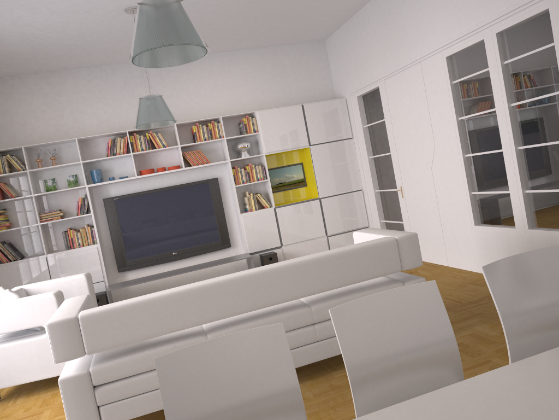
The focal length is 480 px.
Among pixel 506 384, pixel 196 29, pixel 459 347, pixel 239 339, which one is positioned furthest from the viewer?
pixel 459 347

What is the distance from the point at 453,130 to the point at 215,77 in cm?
377

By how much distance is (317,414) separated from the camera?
9.65ft

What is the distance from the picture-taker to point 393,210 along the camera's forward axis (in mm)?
7678

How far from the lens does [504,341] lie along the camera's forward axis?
346 centimetres

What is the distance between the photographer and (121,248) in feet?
22.6

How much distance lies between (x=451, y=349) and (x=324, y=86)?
6.52 meters

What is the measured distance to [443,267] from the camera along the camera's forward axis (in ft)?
19.3

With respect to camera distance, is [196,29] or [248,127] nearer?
[196,29]

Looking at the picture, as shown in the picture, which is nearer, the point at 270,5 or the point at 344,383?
the point at 344,383

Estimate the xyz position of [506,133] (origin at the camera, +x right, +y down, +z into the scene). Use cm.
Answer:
(214, -63, 456)

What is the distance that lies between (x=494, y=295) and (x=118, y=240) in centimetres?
582

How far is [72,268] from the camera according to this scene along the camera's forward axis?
21.4 feet

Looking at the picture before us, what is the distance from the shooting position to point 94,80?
6961mm

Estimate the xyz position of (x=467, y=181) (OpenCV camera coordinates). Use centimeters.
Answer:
(204, -20, 525)

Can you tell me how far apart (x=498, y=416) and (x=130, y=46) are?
20.5 feet

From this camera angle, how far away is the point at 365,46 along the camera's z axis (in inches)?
266

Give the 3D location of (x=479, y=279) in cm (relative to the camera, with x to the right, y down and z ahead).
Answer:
(211, 84, 510)

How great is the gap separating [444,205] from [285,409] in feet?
14.7

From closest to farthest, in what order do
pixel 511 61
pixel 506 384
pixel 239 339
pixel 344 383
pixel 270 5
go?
pixel 506 384
pixel 239 339
pixel 344 383
pixel 511 61
pixel 270 5

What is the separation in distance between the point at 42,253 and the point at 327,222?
4.12 meters

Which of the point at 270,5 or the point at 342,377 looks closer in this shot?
the point at 342,377

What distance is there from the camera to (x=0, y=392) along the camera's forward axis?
444 cm
